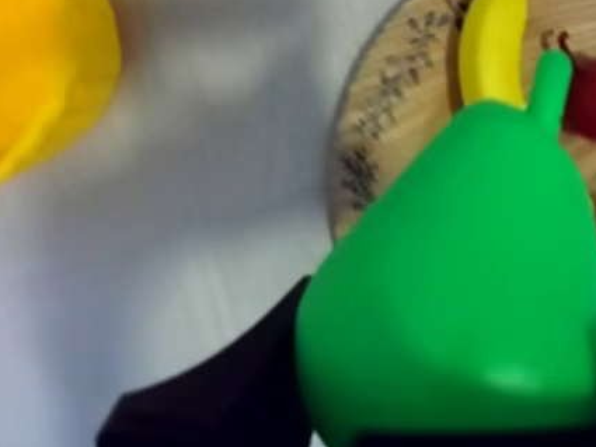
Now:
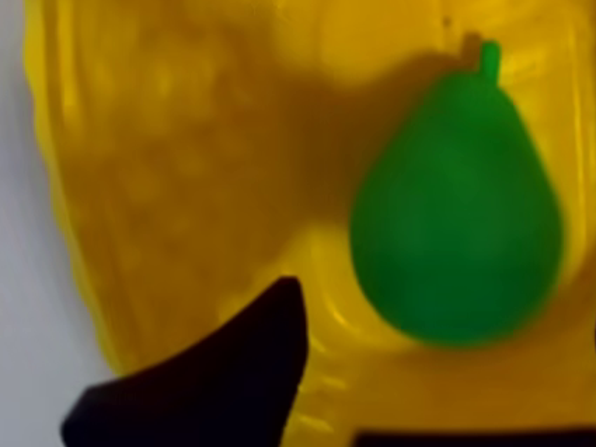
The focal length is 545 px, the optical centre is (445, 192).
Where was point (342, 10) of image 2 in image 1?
out of view
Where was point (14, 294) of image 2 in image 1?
out of view
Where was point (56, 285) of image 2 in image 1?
out of view
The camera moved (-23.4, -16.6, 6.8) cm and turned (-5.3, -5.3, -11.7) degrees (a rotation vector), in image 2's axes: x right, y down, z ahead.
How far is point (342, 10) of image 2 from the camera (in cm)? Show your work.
Match in image 1: out of view, so can't triangulate
Depth by eye ≈ 18.1 cm
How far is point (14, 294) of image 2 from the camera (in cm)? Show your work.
Match in image 1: out of view, so can't triangulate
Depth by eye ≈ 21.6 cm
